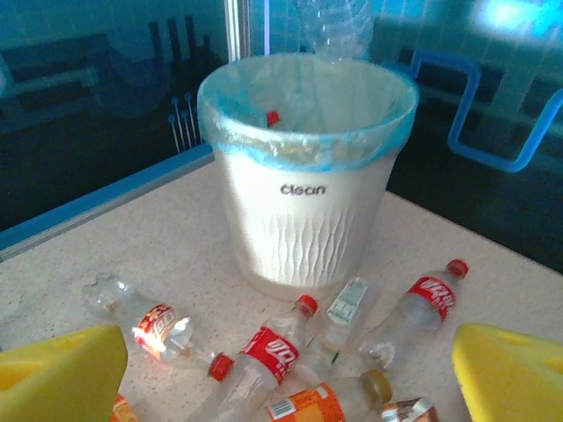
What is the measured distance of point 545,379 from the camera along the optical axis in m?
0.062

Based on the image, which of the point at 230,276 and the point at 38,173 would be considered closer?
the point at 230,276

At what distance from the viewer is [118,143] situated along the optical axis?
2.477 feet

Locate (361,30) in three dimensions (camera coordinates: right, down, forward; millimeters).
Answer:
(146, -344, 639)

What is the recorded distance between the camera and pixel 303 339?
0.445 m

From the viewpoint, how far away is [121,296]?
0.496 m

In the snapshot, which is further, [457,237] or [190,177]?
[190,177]

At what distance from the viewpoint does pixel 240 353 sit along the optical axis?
42.0cm

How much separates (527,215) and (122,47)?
2.657 ft

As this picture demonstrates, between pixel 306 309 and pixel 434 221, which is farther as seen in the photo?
pixel 434 221

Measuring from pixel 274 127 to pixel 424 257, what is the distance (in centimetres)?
34.9

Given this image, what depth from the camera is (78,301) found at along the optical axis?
52.9cm

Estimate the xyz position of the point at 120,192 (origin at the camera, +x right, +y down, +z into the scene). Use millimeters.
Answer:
(-372, -51, 783)

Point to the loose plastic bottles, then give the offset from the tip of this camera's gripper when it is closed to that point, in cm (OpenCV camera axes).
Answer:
(273, 347), offset (-1.3, 12.7, 32.4)

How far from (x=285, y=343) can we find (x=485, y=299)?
0.344 m

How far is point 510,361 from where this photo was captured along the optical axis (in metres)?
0.071

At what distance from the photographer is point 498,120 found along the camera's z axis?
0.552 meters

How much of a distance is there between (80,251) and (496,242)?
765mm
